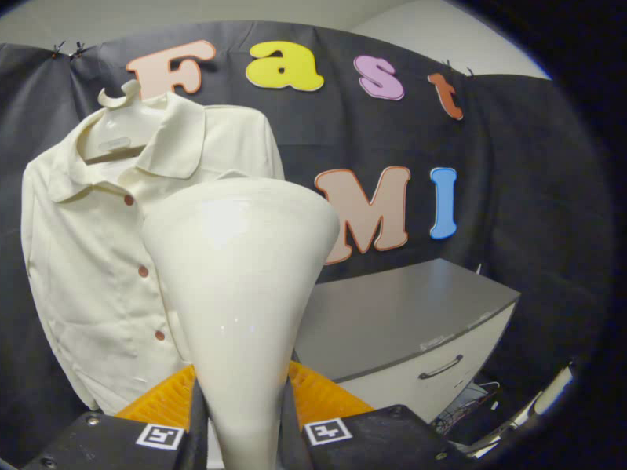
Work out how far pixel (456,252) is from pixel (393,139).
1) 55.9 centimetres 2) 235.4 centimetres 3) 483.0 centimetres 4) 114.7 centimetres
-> 1)
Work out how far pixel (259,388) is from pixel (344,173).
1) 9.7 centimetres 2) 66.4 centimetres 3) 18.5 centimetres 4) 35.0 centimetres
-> 2)
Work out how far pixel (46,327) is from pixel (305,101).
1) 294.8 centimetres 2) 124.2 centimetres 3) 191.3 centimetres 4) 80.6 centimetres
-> 4)
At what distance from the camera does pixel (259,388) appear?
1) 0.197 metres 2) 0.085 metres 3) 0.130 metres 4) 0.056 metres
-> 2)
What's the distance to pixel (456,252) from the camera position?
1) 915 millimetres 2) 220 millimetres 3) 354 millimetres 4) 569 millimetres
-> 1)
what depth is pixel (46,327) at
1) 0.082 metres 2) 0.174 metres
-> 2)
